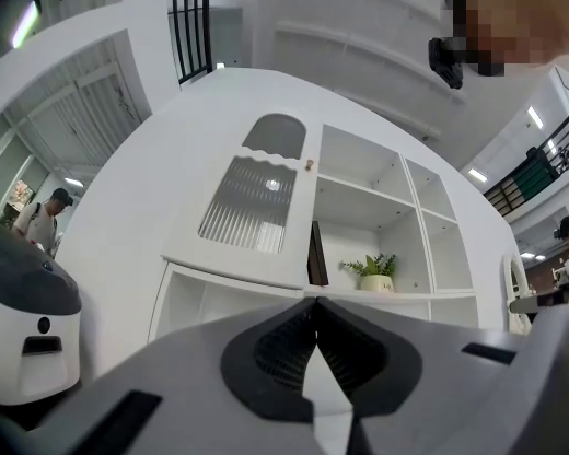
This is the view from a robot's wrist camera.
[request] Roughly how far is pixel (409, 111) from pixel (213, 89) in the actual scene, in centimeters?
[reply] 411.5 cm
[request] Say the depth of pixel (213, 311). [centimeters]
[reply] 53.7 cm
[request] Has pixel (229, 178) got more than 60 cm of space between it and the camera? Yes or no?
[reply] no
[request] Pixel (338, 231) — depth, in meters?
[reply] 0.662 m
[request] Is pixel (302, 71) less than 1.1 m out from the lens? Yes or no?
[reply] no
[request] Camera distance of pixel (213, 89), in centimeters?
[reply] 127.7 cm
